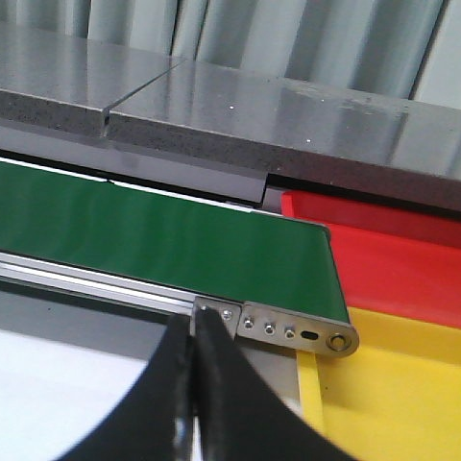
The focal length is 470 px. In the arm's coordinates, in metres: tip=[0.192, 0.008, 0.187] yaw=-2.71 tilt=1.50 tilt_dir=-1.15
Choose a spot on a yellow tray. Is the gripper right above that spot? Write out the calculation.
Yellow tray: at (416, 396)
Spot straight below the gripper: below the picture
Gap right in the picture: about 0.194 m
Gap up in the picture: about 0.184 m
Picture right, in the arm's axes = (cos(yaw), sin(yaw)) = (cos(-2.71), sin(-2.71)) = (-0.908, -0.418)
Picture up, in the arm's axes = (-sin(yaw), cos(yaw)) = (0.418, -0.908)
Move = gap right * picture right + gap up * picture up = 0.194 * (-0.908, -0.418) + 0.184 * (0.418, -0.908) = (-0.099, -0.248) m
New position = tip + move = (0.192, 0.008) + (-0.099, -0.248) = (0.093, -0.240) m
Length of the move = sqrt((-0.099)^2 + (-0.248)^2) = 0.267 m
Lined up (within 0.02 m)? 0.267 >= 0.02, so no
